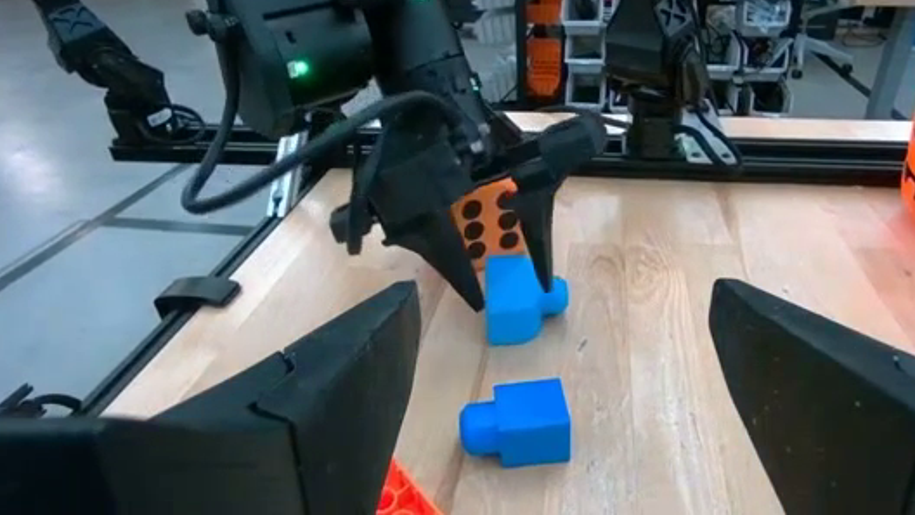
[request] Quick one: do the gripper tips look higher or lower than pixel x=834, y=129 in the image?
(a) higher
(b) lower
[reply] b
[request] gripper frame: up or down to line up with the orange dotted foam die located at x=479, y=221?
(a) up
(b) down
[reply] b
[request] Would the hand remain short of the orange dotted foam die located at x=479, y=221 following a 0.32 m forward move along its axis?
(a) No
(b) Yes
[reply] a
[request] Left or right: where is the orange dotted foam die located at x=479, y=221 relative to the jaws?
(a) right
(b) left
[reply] b
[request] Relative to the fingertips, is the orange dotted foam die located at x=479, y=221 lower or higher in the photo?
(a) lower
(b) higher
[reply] b
